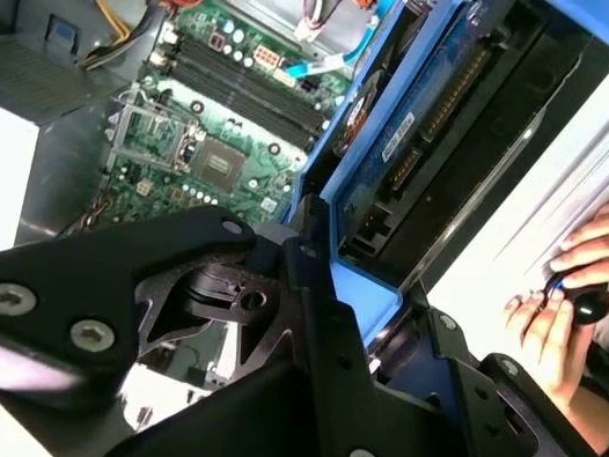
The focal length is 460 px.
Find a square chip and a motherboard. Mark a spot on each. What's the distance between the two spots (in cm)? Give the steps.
Square chip: at (218, 164), depth ~ 41.9 cm
Motherboard: at (215, 126), depth ~ 40.2 cm
Offset across the image ~ 3.0 cm
Depth offset = 41.9 - 40.2 = 1.7 cm
Straight-line distance = sqrt(offset across the image**2 + depth offset**2) = sqrt(3.0**2 + 1.7**2) = 3.4 cm
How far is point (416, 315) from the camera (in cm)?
13.6
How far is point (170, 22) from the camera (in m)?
0.361
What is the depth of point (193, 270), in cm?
10.3
